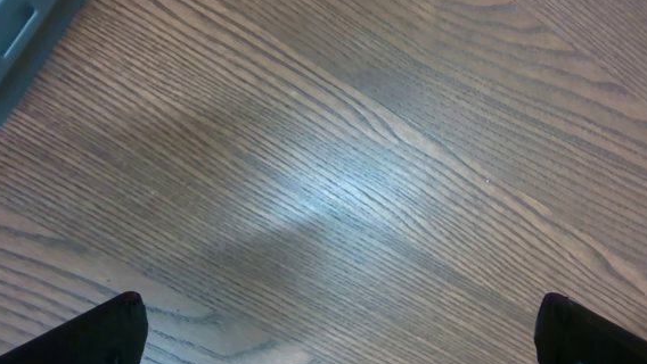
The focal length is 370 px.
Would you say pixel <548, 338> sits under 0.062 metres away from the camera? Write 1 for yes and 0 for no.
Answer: 0
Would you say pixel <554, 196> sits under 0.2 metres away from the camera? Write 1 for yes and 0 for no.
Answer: 0
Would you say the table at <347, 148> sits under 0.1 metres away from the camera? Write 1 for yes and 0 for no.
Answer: 0
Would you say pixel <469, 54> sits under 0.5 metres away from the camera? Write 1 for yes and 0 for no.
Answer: 1
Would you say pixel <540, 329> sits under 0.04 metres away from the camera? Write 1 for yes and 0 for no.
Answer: 0
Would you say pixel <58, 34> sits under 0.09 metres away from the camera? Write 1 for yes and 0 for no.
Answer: 0
